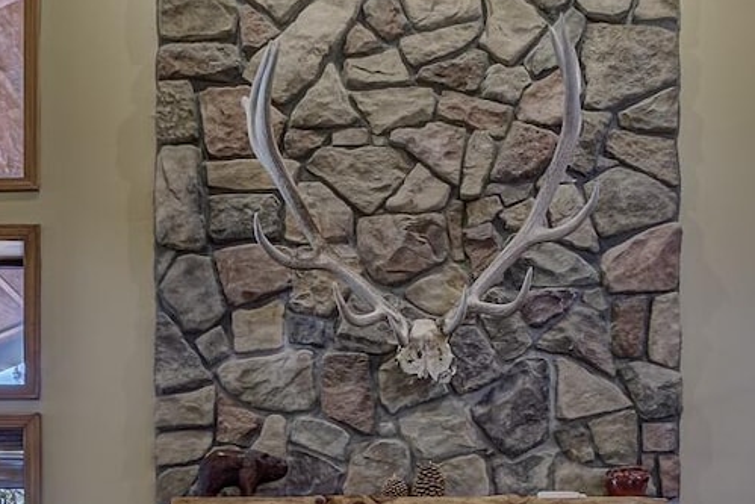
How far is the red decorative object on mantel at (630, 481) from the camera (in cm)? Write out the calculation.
Opposite edges: (604, 481), (650, 481)
Physical size ≈ 16.0 cm
Apparent size = 650 - 604 = 46 px
Focal length ≈ 1420 px
Distance = focal length × physical size / apparent size = 1420 × 16.0 / 46 = 493.9 cm
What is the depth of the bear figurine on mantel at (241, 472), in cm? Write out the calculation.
Opposite edges: (198, 473), (288, 470)
Physical size ≈ 30.7 cm
Apparent size = √((288 - 198)² + (473 - 470)²) = 90 px
Distance = focal length × physical size / apparent size = 1420 × 30.7 / 90 = 484.4 cm
